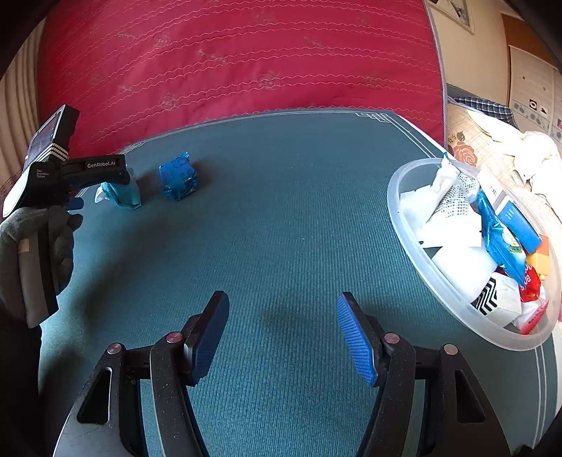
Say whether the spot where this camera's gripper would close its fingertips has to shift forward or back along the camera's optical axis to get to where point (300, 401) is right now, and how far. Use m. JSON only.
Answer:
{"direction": "back", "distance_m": 0.032}

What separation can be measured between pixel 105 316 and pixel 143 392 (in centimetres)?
8.5

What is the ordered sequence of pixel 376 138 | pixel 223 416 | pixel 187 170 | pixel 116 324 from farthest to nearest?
1. pixel 376 138
2. pixel 187 170
3. pixel 116 324
4. pixel 223 416

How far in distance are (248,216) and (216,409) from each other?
166 millimetres

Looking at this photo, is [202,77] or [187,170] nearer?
[187,170]

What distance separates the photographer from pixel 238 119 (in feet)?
1.465

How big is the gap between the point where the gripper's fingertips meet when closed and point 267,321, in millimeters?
21

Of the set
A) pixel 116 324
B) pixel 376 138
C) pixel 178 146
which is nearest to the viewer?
pixel 116 324

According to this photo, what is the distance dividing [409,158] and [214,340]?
1.068ft

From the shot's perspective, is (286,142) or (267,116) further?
(267,116)

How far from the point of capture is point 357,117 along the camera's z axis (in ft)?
1.298

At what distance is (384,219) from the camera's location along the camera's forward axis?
0.185 metres

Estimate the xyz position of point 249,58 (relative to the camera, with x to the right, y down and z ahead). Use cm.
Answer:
(-9.1, -51.8, 45.9)

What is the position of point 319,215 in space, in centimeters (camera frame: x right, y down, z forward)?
(3.5, -2.2, 19.7)

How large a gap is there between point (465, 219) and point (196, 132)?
0.510 metres

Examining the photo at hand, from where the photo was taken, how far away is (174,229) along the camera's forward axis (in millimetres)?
207

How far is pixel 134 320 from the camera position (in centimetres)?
13.8

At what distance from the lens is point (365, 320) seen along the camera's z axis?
0.283 feet

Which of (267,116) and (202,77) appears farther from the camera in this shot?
(202,77)

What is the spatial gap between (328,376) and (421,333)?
0.067 m

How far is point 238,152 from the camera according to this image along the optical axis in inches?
12.38

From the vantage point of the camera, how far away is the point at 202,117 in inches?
21.76

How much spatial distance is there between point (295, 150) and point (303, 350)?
0.265 m

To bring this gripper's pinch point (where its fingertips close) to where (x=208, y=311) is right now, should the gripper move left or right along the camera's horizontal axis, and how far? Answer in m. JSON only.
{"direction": "left", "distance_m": 0.035}

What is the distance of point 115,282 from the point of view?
6.48 inches

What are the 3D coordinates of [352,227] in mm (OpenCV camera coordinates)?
(62, -10, 183)

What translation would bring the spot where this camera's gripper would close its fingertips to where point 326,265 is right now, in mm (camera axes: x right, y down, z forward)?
(33, -16, 30)
